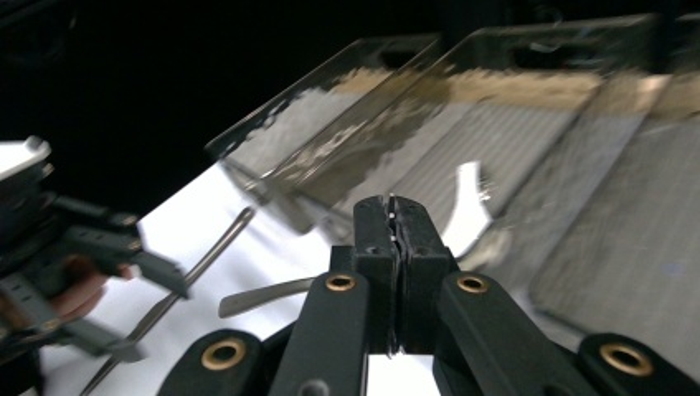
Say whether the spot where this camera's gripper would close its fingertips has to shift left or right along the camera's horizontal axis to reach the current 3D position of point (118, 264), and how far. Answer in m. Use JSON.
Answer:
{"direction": "left", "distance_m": 0.167}

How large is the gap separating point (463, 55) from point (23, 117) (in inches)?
33.79

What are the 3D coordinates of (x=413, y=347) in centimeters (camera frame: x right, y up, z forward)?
(1.4, -3.4, 8.0)

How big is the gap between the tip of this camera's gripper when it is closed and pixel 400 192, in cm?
23.3

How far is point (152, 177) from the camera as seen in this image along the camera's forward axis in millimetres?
914

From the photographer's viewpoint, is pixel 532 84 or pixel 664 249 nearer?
pixel 664 249

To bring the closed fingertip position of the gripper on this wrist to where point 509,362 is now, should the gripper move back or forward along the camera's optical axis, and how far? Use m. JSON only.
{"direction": "back", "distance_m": 0.062}

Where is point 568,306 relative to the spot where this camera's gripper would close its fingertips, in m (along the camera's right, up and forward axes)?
(0.118, -0.056, 0.094)

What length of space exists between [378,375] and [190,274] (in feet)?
0.779

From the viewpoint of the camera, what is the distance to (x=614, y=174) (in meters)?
0.256

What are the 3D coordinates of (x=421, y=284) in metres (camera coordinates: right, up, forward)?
(0.015, -0.019, 0.077)

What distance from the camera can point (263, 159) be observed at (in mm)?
469

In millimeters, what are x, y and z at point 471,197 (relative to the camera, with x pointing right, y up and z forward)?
(99, 1, 291)

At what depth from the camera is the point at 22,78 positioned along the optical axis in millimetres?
712

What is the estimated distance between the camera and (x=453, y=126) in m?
0.388

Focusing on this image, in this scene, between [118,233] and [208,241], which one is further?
[208,241]

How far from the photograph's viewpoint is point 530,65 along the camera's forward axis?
0.347 m

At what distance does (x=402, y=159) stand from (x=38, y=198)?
0.291m

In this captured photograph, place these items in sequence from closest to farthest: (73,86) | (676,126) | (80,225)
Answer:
(80,225) → (676,126) → (73,86)

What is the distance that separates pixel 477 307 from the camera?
0.062 meters

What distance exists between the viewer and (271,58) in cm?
105.8

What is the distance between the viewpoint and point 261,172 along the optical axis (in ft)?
1.545

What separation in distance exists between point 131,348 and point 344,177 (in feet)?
0.726

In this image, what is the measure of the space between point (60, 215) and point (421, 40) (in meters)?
0.380

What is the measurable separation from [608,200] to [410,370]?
0.574ft

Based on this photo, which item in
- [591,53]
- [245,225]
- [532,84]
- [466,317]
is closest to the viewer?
[466,317]

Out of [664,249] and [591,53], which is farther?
[591,53]
